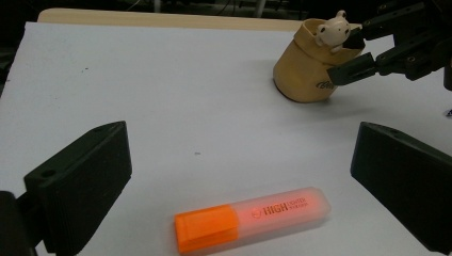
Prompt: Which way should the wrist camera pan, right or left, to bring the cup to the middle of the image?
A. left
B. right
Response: B. right

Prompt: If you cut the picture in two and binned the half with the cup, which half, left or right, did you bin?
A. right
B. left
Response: A. right

